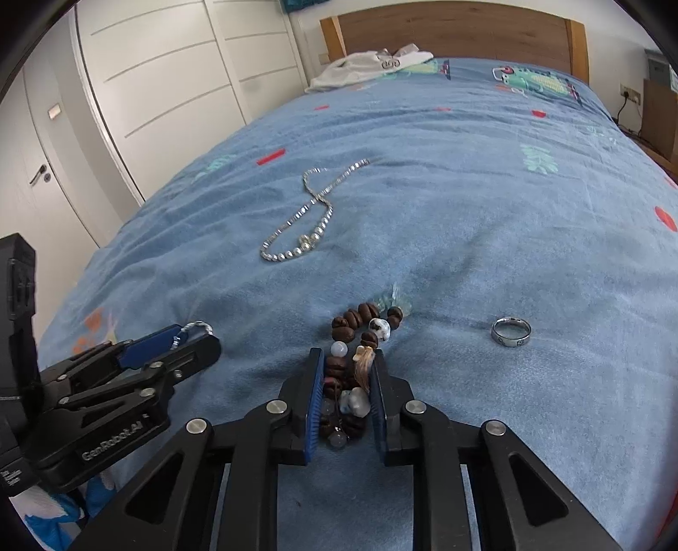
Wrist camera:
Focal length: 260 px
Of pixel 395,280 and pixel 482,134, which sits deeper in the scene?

pixel 482,134

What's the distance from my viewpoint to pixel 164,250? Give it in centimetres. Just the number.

24.5

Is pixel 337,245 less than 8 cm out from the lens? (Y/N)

N

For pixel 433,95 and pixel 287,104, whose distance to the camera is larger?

pixel 287,104

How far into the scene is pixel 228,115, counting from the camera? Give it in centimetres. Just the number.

109.4

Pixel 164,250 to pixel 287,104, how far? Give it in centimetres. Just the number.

96.9

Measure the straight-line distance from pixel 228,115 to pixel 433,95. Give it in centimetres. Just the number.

105.6

